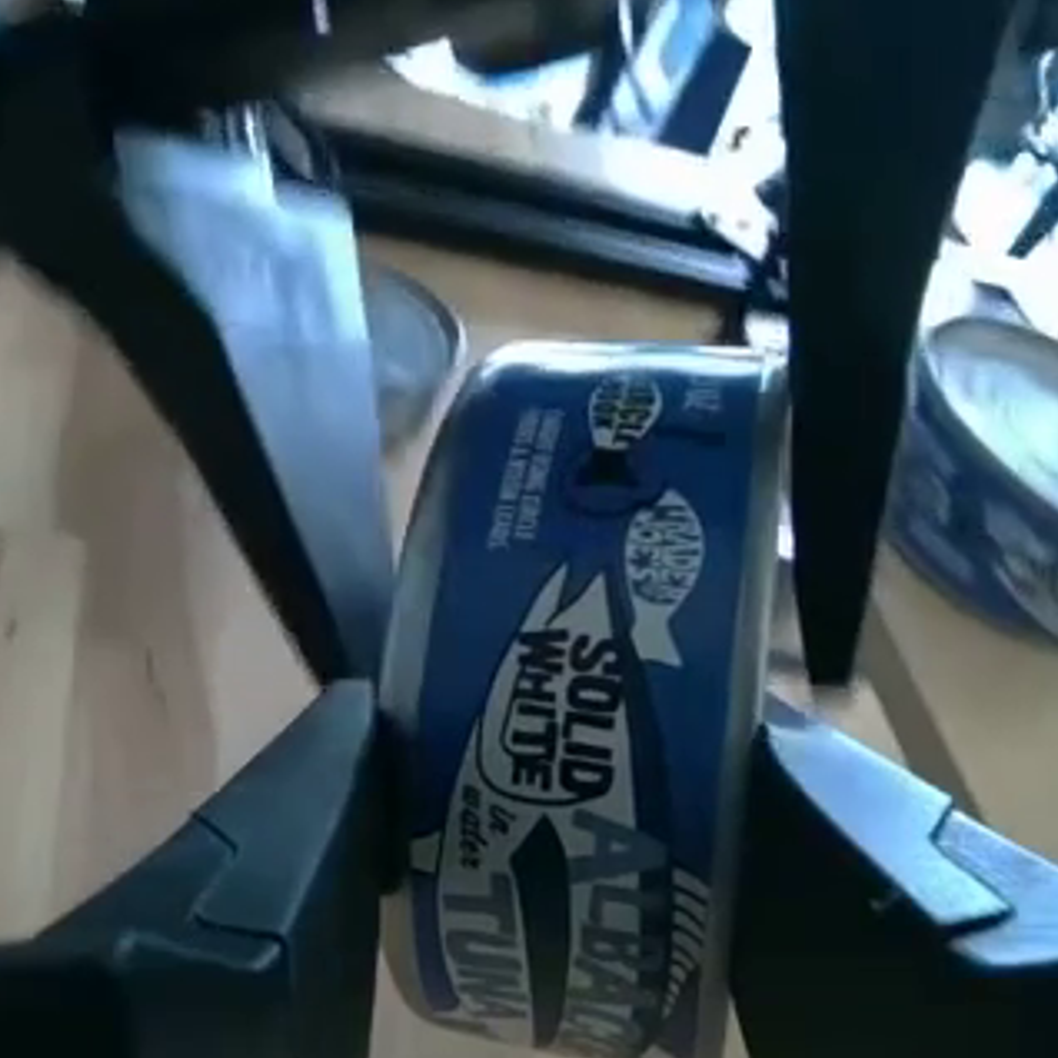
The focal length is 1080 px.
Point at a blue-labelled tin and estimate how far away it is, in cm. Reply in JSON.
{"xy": [573, 760], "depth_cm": 9.2}
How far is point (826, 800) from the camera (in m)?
0.08
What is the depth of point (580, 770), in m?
0.09
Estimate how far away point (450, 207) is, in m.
0.56
